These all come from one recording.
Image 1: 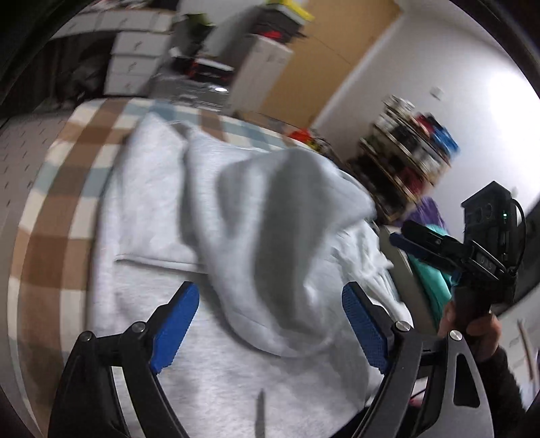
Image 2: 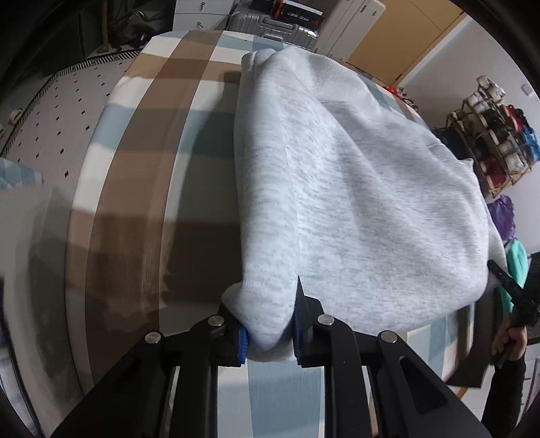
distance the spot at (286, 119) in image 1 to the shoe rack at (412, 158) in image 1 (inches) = 55.3
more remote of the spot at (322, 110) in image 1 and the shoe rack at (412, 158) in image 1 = spot at (322, 110) in image 1
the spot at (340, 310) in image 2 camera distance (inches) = 5.8
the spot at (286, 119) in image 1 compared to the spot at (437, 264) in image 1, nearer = spot at (437, 264) in image 1
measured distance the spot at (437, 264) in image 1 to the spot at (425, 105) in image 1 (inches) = 70.6
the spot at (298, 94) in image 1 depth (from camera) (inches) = 70.0
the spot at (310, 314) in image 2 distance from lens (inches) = 3.4
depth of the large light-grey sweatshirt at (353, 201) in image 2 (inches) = 6.9
